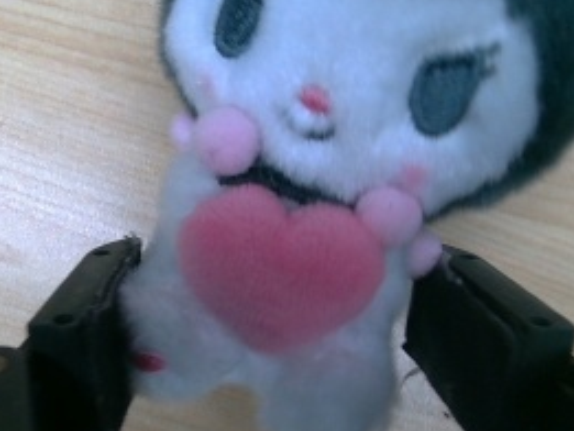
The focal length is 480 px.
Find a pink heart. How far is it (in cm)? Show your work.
Pixel: (282, 269)
Opposite edges: (217, 198), (342, 322)
Size in pixels = √((342 - 217)² + (322 - 198)²) = 176 px
True size ≈ 2.5 cm
Depth = focal length · true size / size in pixels = 480 · 2.5 / 176 = 6.8 cm
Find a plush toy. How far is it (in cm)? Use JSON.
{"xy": [385, 104], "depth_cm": 6.1}
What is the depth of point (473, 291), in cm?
7.8
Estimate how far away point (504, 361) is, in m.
0.069
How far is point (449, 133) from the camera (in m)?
0.062
